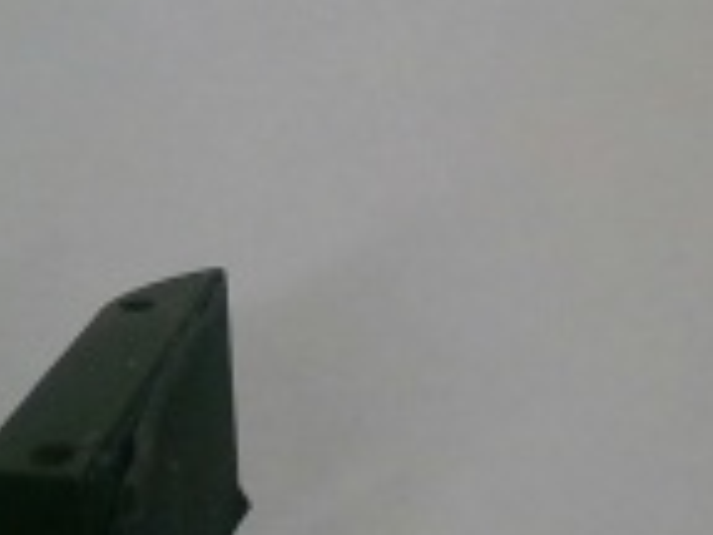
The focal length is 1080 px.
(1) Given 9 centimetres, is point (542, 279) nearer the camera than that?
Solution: no
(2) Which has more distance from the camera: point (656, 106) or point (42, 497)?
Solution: point (656, 106)
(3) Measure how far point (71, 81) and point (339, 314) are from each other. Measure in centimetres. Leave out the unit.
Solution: 6.1
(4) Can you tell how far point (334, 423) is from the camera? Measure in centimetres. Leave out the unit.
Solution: 17.2
